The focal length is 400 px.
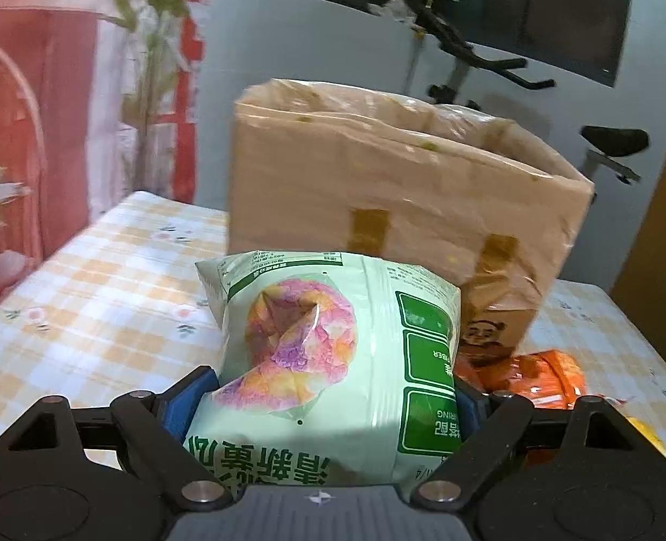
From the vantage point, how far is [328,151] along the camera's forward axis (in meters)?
0.277

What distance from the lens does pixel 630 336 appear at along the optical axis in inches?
20.91

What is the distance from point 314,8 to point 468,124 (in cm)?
111.4

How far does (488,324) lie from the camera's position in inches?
14.40

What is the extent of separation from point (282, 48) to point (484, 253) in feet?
3.940

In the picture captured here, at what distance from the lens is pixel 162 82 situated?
2.161 ft

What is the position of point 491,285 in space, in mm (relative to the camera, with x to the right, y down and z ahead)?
(139, 12, 335)

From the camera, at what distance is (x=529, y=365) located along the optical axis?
0.318m

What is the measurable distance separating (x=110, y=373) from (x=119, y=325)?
0.215 feet

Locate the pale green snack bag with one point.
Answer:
[330,370]

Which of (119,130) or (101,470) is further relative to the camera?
(119,130)

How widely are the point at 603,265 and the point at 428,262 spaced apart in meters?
1.285

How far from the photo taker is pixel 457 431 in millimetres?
106

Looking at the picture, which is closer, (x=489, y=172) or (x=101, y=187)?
(x=489, y=172)

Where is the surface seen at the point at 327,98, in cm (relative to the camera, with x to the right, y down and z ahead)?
(-0.5, -19.5, 43.1)

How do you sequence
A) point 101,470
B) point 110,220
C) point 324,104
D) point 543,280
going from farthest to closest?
point 110,220, point 324,104, point 543,280, point 101,470

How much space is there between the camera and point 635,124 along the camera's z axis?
3.529ft

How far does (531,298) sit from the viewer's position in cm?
34.6
